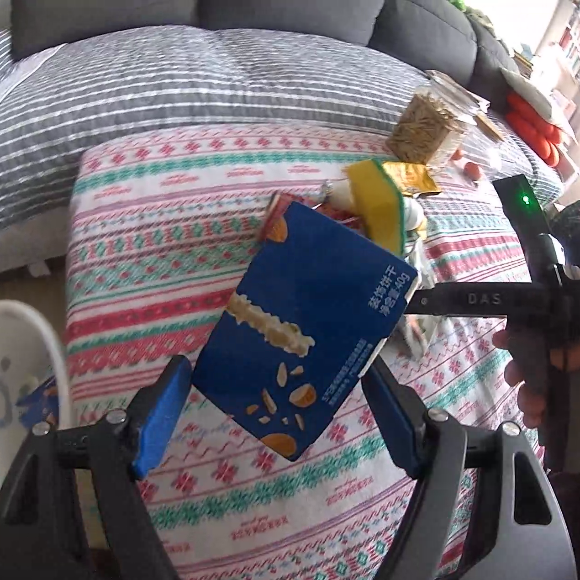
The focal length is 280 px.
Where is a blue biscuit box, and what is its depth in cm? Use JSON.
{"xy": [321, 295], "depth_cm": 9.5}
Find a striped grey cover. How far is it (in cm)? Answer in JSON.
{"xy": [105, 87], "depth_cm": 24.5}
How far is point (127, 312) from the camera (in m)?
0.190
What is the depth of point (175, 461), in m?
0.150
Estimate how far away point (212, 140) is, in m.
0.285
